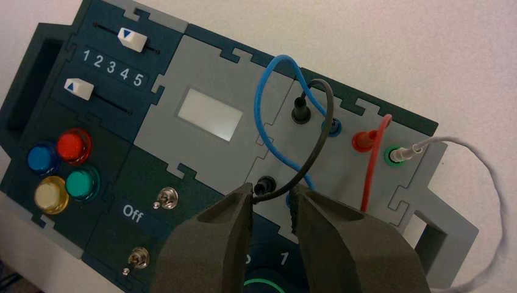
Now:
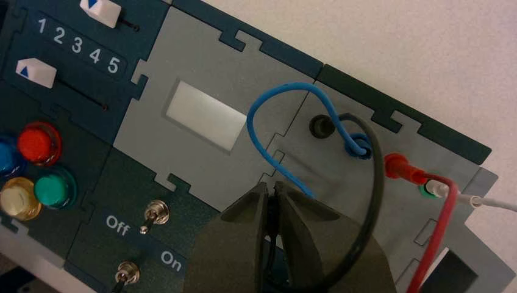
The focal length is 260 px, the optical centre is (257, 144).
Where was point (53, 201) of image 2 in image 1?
[80, 192]
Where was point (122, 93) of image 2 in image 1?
[143, 100]
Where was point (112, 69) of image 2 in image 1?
[137, 83]
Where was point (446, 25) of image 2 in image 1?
[405, 45]
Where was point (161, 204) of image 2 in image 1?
[172, 190]
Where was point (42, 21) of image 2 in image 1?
[87, 52]
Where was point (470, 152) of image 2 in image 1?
[421, 126]
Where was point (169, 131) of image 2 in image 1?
[179, 128]
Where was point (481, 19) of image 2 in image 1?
[432, 40]
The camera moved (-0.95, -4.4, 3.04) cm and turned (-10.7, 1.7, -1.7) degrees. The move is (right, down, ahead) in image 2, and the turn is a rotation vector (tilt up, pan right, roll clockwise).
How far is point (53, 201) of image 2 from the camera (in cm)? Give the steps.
In image 1: (80, 192)
Lens distortion: small
Without the rotation = (80, 192) rotated by (10.7, -1.7, 1.7) degrees = (71, 138)
Shift in y = 138 − 201 = -63 px
Pixels from centre = 138 − 144 = -6 px
Depth = (focal length × move down − pixels from centre × move ahead) ÷ shift = (260 × (-4.4) − (-6) × 3.04) ÷ (-63) = (-1144 − (-18.24)) ÷ (-63) = -1125.76 ÷ (-63) = 17.9 cm
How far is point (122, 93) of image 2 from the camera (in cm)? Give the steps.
In image 1: (143, 100)
Lens distortion: small
Without the rotation = (143, 100) rotated by (10.7, -1.7, 1.7) degrees = (129, 43)
Shift in y = 43 − 93 = -50 px
Pixels from centre = 43 − 144 = -101 px
Depth = (focal length × move down − pixels from centre × move ahead) ÷ shift = (260 × (-4.4) − (-101) × 3.04) ÷ (-50) = (-1144 − (-307.04)) ÷ (-50) = -836.96 ÷ (-50) = 16.7 cm
